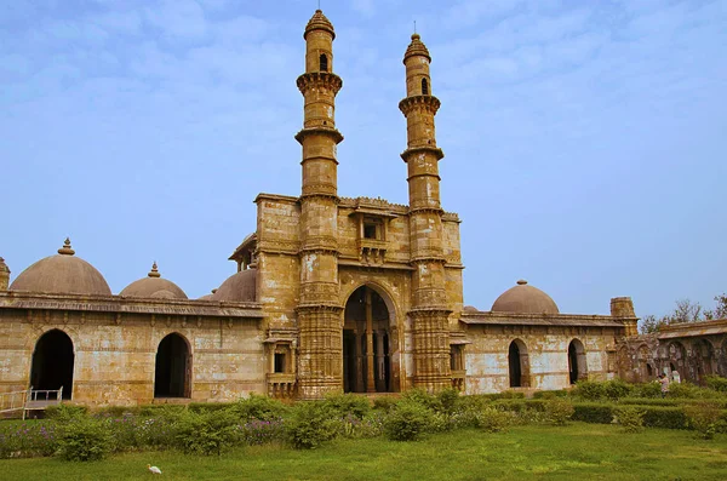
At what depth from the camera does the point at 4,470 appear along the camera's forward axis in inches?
460

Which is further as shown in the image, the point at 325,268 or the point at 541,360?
the point at 541,360

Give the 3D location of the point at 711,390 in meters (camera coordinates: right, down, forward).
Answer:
(13.41, 5.78, 23.36)

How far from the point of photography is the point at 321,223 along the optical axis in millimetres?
29312

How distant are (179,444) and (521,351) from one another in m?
25.2

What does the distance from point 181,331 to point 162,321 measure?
91 cm

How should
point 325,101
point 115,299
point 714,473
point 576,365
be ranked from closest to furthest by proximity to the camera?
point 714,473 → point 115,299 → point 325,101 → point 576,365

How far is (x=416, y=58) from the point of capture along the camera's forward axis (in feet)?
115

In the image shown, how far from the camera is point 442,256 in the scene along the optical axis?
105ft

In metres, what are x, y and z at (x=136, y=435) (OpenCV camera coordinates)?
(-5.43, 4.66, 14.50)

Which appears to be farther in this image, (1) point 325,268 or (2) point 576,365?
(2) point 576,365

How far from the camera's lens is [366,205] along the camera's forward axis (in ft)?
104

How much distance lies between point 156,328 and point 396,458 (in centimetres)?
1644

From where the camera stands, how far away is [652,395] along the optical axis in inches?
985

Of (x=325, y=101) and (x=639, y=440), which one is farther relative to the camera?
(x=325, y=101)

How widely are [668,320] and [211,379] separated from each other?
1951 inches

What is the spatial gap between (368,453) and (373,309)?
68.9ft

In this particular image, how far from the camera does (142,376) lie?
25.9m

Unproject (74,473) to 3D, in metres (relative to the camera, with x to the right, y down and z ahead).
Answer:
(-5.56, 4.47, 11.67)

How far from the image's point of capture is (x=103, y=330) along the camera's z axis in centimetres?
2555

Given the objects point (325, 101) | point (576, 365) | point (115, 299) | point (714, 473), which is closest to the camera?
point (714, 473)

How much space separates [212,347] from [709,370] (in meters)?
24.6

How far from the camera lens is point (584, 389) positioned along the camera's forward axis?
25500 mm
